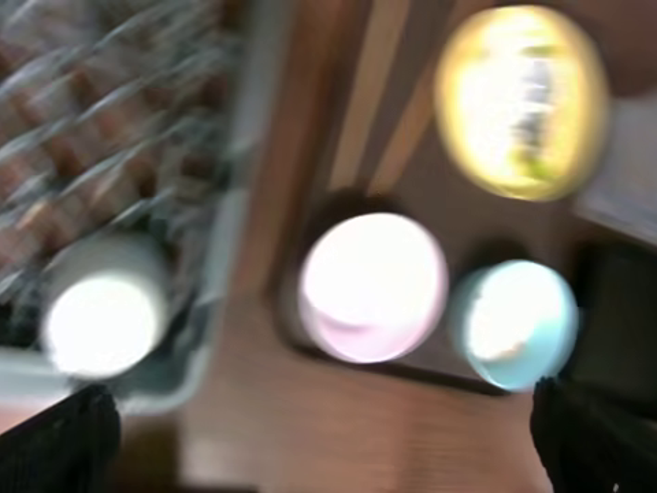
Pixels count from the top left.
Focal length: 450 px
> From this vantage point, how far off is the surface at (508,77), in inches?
17.9
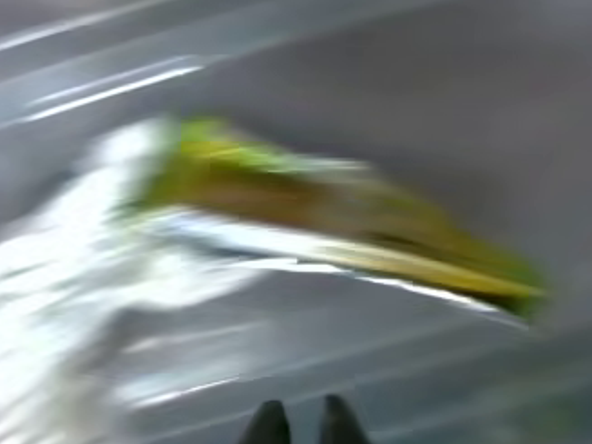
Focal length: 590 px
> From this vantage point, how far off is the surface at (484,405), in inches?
8.7
